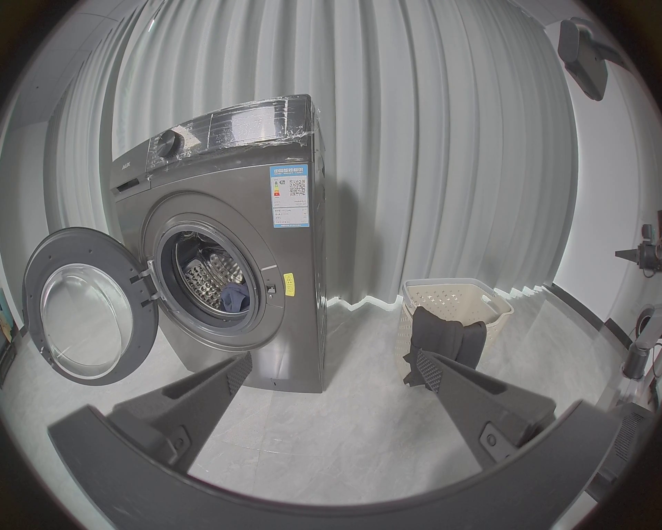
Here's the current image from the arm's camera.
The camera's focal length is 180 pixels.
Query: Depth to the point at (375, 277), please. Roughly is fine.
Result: Approx. 107 cm
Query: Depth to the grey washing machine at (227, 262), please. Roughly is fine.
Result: Approx. 69 cm
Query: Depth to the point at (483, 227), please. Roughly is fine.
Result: Approx. 87 cm
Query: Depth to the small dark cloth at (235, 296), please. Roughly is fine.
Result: Approx. 53 cm
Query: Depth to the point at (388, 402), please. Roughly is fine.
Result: Approx. 53 cm
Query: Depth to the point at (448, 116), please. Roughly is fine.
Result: Approx. 62 cm
